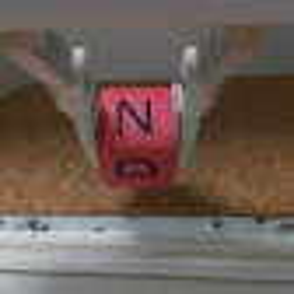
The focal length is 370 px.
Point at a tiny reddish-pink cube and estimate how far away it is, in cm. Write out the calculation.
Pixel: (138, 148)
Edge pixels: (99, 136), (173, 136)
Size in the image = 173 - 99 = 74 px
Real size ≈ 3.4 cm
Depth = focal length · real size / size in the image = 370 · 3.4 / 74 = 17.0 cm
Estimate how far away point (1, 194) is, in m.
0.211
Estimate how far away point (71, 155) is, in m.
0.257
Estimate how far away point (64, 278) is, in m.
0.168
